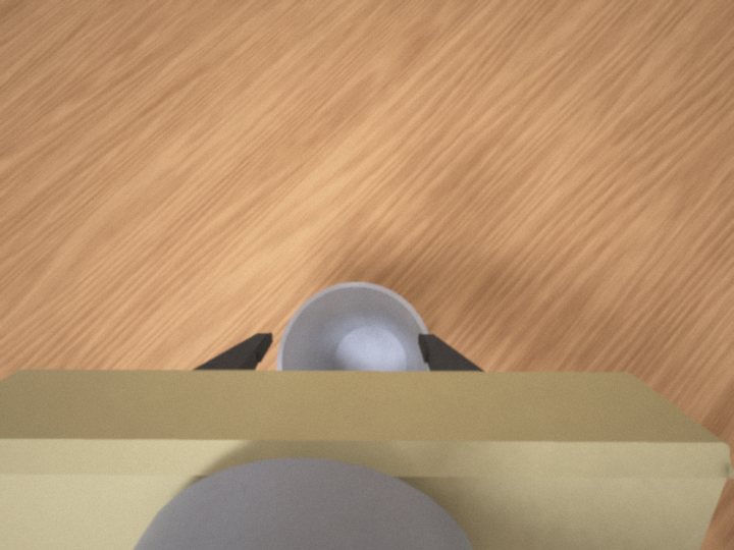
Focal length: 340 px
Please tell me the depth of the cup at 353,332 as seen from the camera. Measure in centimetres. 27.1 centimetres
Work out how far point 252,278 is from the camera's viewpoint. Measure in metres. 0.301 metres
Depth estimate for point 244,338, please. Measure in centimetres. 28.6 centimetres
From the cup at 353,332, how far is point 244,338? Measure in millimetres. 95 millimetres
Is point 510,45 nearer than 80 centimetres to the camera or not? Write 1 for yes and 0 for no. 1
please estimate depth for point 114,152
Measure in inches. 14.4 inches
